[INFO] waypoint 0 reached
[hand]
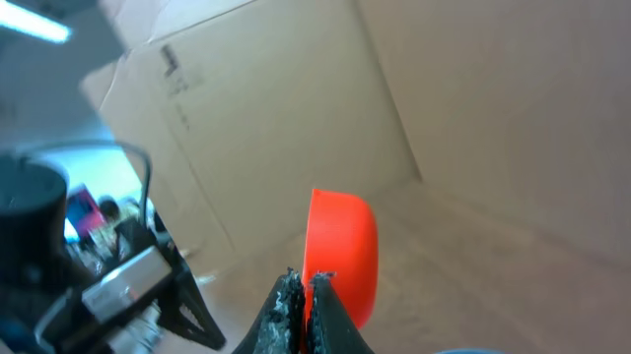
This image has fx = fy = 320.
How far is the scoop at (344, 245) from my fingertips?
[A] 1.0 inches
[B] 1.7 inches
A
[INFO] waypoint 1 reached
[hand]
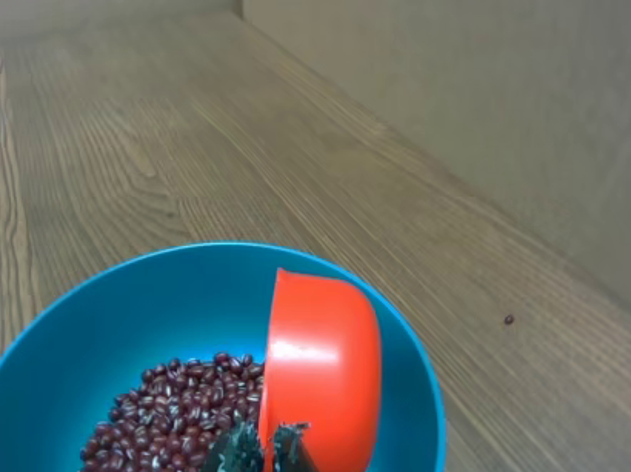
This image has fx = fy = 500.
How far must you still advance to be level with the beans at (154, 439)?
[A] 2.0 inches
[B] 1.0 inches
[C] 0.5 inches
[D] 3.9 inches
D
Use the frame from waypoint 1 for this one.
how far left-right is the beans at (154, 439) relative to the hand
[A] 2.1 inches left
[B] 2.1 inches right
A
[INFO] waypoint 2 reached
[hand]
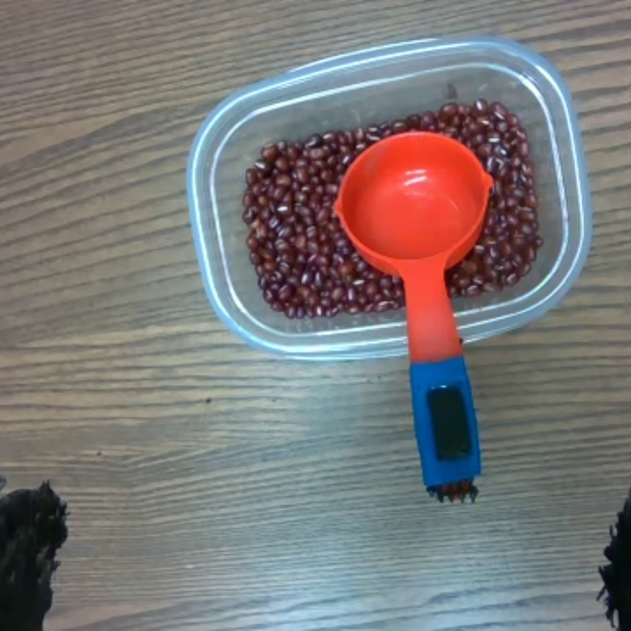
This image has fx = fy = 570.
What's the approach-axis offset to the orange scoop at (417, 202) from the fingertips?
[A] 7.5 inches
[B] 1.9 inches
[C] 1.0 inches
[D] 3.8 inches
A
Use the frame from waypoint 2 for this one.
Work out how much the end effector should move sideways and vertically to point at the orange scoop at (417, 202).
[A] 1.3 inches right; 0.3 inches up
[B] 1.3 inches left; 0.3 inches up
A
